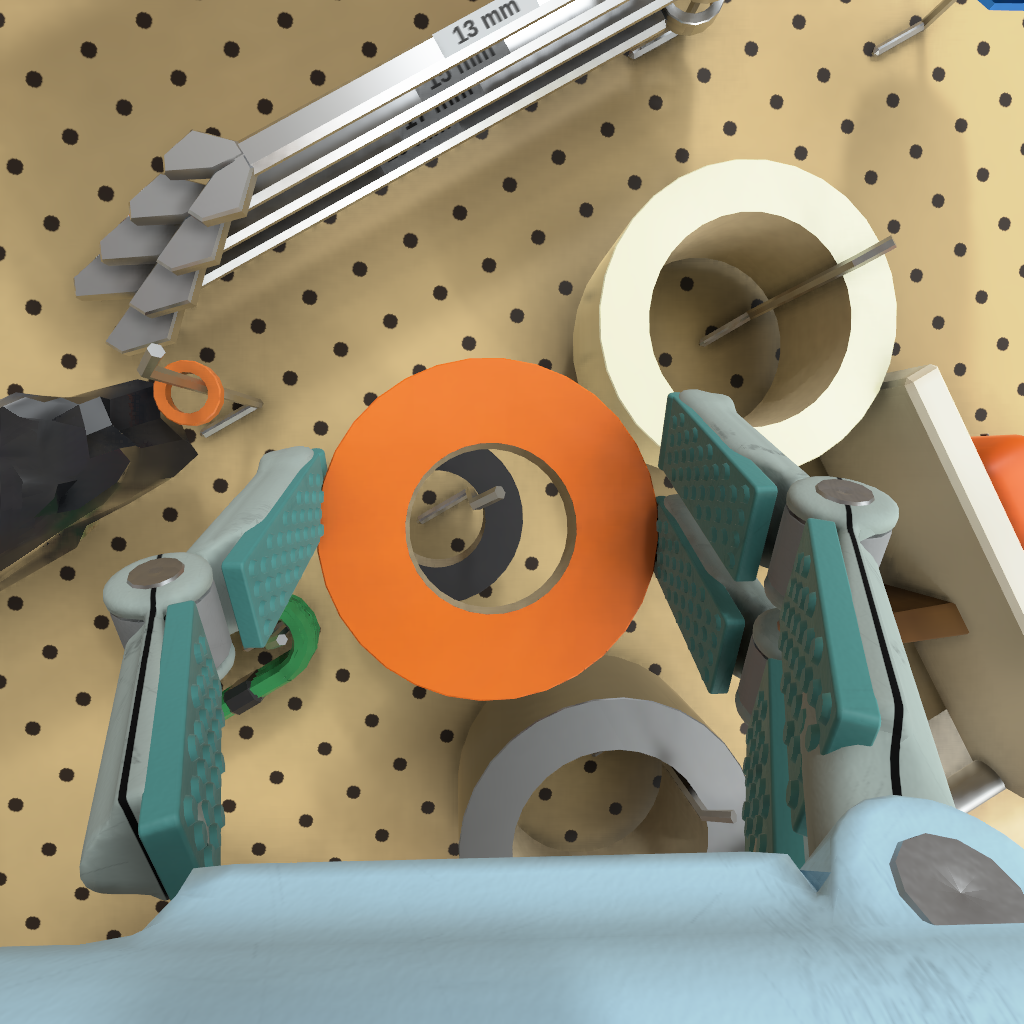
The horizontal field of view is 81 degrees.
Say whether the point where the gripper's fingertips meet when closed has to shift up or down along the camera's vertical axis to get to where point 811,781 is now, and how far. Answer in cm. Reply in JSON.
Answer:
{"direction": "down", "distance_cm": 2.6}

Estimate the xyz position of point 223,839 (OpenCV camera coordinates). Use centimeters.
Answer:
(-13.4, 15.2, 27.7)

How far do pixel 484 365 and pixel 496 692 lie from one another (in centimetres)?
7.6

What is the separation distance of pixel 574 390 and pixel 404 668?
7.6cm

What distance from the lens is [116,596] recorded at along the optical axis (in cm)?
8.7

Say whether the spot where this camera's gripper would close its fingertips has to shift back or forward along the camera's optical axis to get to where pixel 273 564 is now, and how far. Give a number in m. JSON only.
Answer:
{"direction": "back", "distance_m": 0.023}

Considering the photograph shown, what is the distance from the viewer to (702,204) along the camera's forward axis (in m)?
0.210

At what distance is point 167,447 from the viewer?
0.687ft

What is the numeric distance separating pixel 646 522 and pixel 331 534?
7.3 cm

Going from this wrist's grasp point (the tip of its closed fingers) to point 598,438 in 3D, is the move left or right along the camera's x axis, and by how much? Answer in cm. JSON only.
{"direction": "right", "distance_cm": 2.4}

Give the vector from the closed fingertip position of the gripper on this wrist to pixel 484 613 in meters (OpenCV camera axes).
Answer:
(-0.003, 0.024, 0.009)

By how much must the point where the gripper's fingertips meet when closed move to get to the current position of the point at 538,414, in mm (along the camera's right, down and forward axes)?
(10, -22, 10)

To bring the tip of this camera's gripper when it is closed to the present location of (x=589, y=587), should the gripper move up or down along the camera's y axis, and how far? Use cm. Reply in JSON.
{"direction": "down", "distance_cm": 1.8}

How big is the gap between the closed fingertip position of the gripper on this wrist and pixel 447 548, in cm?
14.9

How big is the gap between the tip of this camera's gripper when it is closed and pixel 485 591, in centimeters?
15.4

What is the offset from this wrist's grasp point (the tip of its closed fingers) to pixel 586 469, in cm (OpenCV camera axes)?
(2.1, -1.0, 1.1)

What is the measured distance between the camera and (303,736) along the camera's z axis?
27.7 centimetres

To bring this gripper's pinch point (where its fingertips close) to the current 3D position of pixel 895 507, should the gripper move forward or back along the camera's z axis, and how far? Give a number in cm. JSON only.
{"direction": "back", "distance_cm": 4.5}

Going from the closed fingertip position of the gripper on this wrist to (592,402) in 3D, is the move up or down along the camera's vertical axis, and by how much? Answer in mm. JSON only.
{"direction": "up", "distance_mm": 25}

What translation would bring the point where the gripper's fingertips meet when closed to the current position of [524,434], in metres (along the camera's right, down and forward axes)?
(0.007, -0.018, 0.009)
